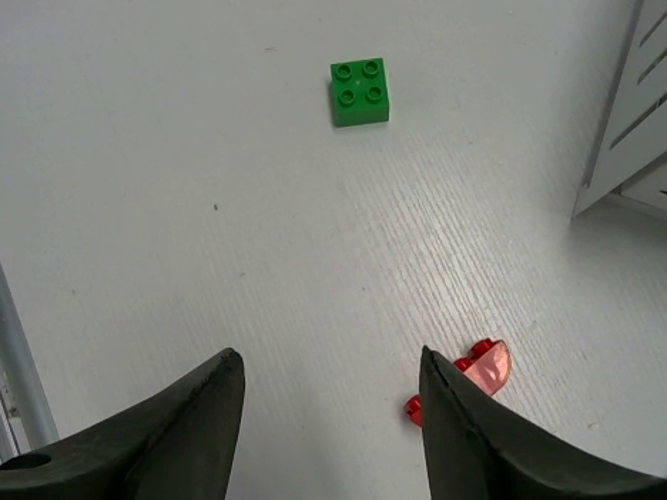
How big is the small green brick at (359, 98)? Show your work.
Actual size: about 3.5 cm
Opposite edges: (355, 62), (363, 123)
Size in the image = sqrt((363 - 355)^2 + (123 - 62)^2) = 62 px
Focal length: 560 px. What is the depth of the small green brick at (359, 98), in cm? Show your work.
Distance = focal length * actual size / size in the image = 560 * 3.5 / 62 = 31.6 cm
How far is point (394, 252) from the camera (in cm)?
33.1
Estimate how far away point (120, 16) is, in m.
0.359
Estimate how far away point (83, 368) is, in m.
0.329
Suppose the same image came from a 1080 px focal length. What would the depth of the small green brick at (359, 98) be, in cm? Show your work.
Distance = focal length * actual size / size in the image = 1080 * 3.5 / 62 = 61.0 cm
